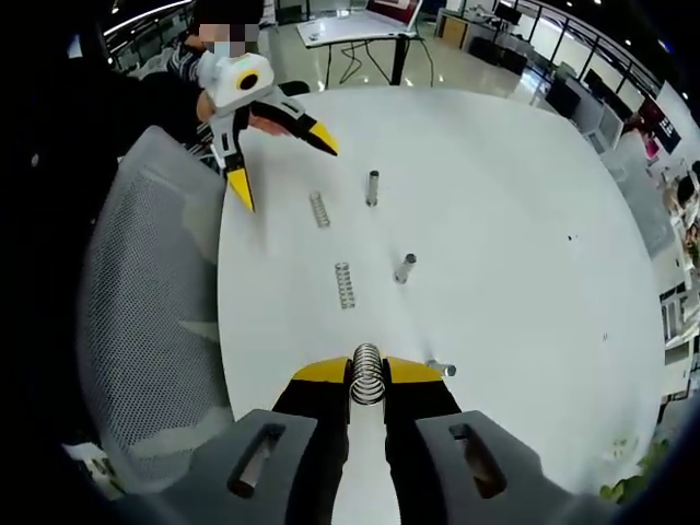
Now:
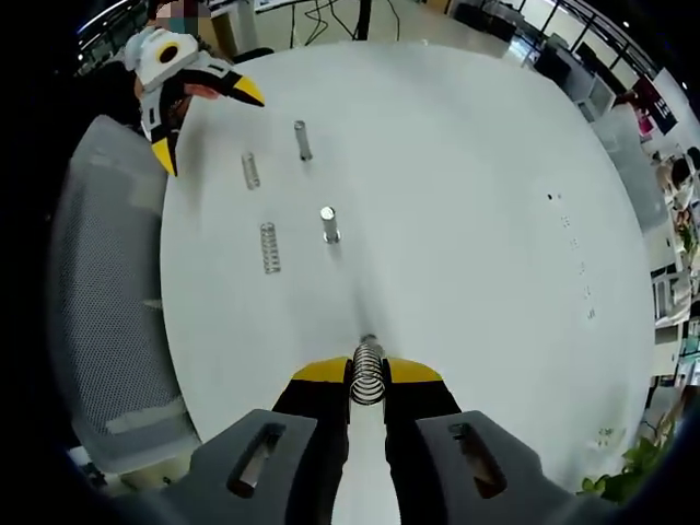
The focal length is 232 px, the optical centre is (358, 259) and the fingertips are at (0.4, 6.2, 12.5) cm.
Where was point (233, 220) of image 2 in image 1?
[305, 255]
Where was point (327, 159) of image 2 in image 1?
[389, 203]
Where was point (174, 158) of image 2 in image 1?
[250, 190]
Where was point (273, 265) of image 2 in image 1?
[349, 301]
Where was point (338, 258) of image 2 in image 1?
[404, 297]
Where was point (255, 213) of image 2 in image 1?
[327, 251]
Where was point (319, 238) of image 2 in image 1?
[389, 278]
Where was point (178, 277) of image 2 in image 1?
[240, 302]
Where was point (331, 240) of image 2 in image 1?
[402, 281]
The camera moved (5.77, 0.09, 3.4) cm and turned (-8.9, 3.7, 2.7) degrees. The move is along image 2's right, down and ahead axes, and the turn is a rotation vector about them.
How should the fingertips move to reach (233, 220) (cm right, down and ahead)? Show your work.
Same point in image 1: (305, 255)
Lens distortion: too large to triangulate
Depth ≈ 23.5 cm
Right of the camera ≈ -14.2 cm
Down from the camera ≈ -4.4 cm
Offset = (right, down, depth) − fingertips = (-14.2, -4.4, 23.5) − (0.4, 6.2, 12.5) = (-14.6, -10.6, 11.0) cm
Between the fingers? no
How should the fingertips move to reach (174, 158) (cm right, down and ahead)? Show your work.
Same point in image 1: (250, 190)
Lens distortion: too large to triangulate
Depth ≈ 17.1 cm
Right of the camera ≈ -19.5 cm
Down from the camera ≈ -10.8 cm
Offset = (right, down, depth) − fingertips = (-19.5, -10.8, 17.1) − (0.4, 6.2, 12.5) = (-19.9, -17.0, 4.6) cm
Between the fingers? no
